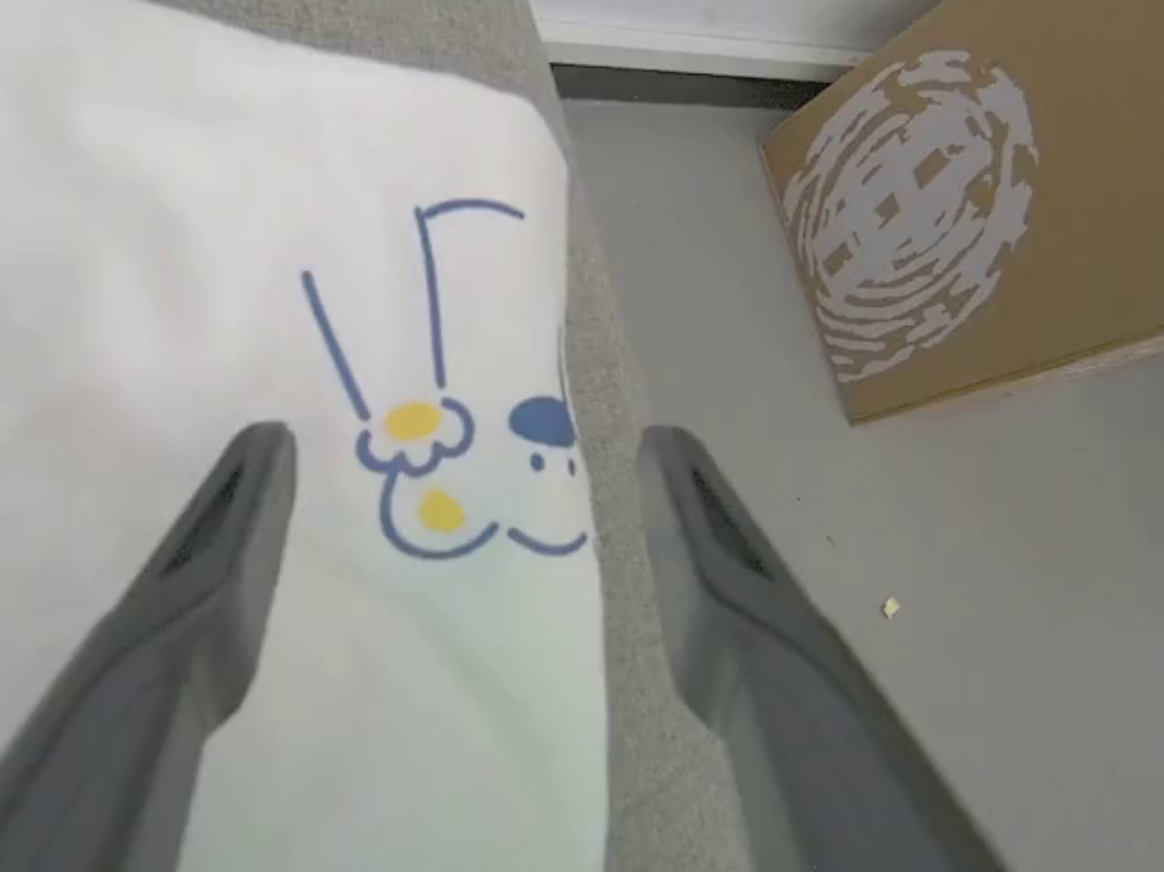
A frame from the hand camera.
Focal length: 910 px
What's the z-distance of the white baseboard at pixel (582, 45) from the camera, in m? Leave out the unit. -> 0.623
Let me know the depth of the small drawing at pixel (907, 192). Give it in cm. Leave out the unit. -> 62.1
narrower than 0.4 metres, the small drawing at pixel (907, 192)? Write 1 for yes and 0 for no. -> 1
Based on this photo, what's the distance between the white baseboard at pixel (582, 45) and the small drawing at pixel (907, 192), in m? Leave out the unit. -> 0.246
